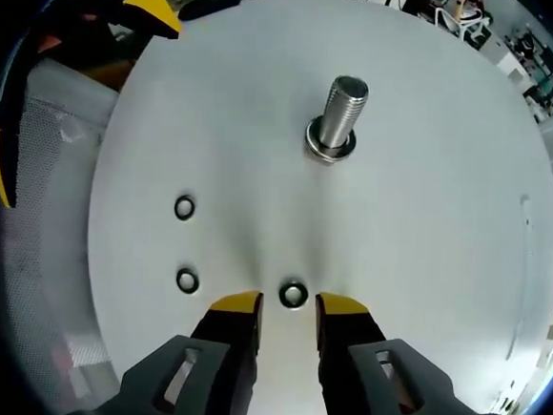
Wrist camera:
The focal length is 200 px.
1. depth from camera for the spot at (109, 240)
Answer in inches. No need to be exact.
It's 5 in away.
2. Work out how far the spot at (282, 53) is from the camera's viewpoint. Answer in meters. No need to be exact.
I'd say 0.17 m.
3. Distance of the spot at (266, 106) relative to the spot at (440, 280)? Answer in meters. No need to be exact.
Just about 0.21 m.
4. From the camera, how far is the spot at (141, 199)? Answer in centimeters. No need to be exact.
About 14 cm.
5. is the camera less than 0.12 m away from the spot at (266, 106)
no
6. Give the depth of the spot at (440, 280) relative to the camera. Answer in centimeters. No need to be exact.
The depth is 12 cm.
